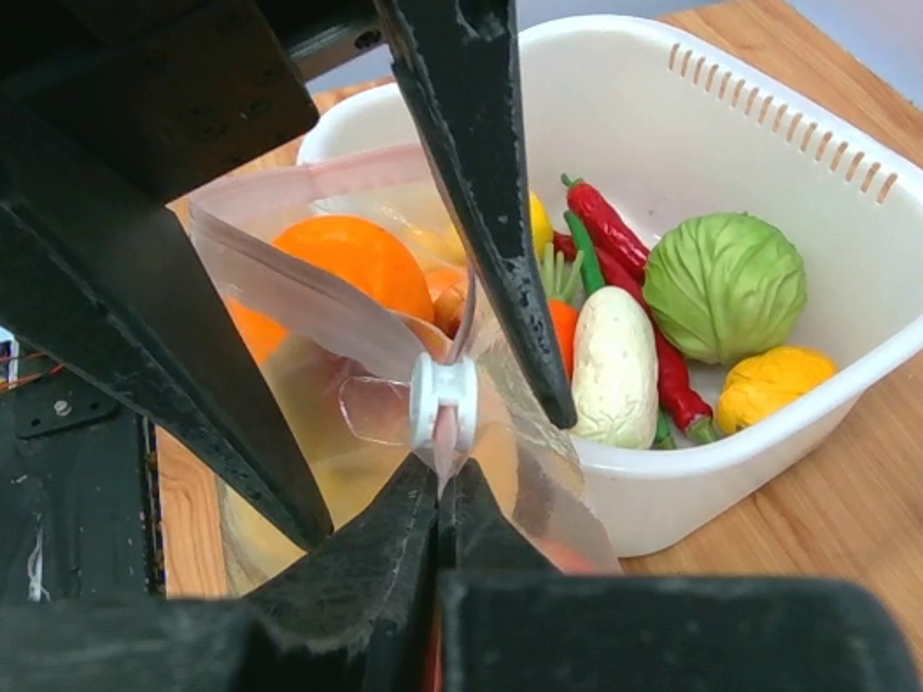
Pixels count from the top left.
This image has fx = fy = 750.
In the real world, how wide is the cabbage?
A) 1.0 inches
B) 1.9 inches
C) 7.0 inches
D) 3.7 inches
D) 3.7 inches
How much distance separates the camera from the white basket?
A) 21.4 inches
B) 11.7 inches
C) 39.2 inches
A) 21.4 inches
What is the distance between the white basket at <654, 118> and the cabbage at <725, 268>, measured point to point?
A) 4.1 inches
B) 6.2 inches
B) 6.2 inches
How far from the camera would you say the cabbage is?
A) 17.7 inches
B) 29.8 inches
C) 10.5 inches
A) 17.7 inches
